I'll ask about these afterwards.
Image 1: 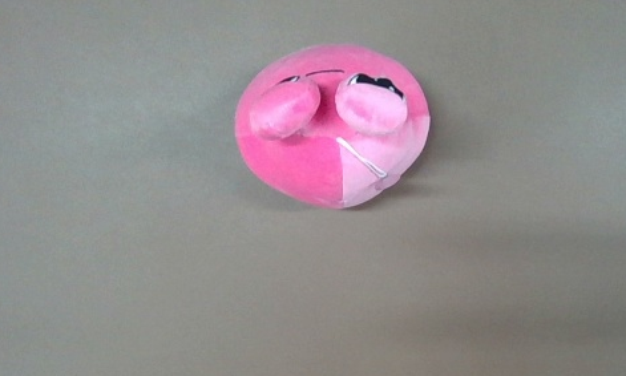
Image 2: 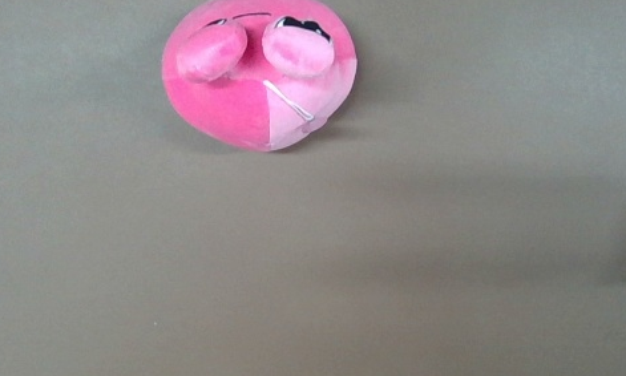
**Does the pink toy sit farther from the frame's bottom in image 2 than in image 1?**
yes

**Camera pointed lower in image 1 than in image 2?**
no

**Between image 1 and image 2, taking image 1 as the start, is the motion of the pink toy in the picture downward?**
no

